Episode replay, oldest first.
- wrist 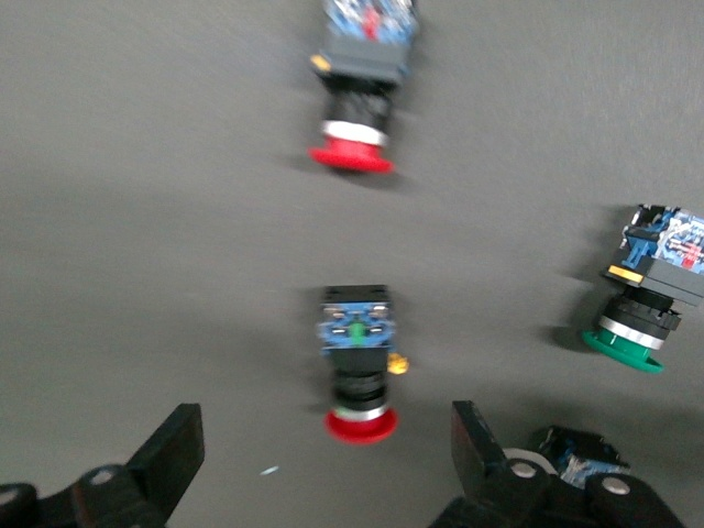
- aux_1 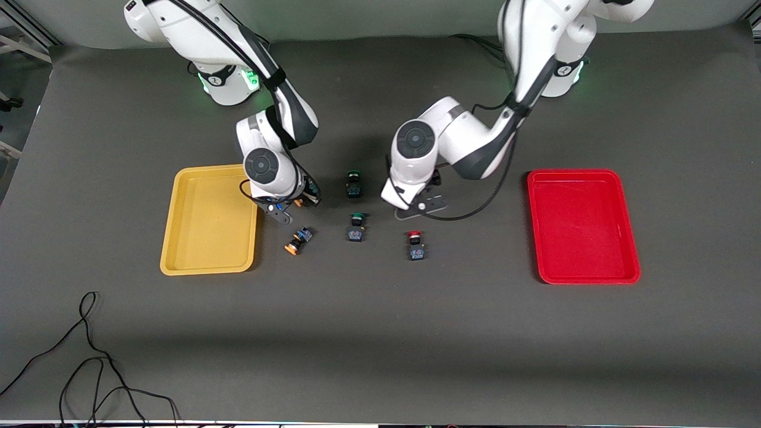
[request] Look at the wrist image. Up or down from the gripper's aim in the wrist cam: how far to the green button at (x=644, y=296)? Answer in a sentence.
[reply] Aligning the fingers with the green button at (x=644, y=296), as seen in the wrist camera, takes a vertical move of 45 millimetres up.
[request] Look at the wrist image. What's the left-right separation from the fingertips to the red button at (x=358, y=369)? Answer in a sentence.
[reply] The off-center distance of the red button at (x=358, y=369) from the gripper centerline is 12 millimetres right.
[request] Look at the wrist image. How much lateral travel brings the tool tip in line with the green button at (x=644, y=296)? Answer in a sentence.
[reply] The arm's lateral step to align the jaws with the green button at (x=644, y=296) is 151 millimetres right.
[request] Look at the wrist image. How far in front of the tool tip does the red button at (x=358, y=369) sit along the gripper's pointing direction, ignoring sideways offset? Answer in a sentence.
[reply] Measured along the approach axis, the fingertips are short of the red button at (x=358, y=369) by 44 millimetres.
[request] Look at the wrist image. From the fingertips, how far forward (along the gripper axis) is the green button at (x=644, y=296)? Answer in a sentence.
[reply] The forward offset of the green button at (x=644, y=296) from the gripper's fingertips along the tool axis is 46 millimetres.
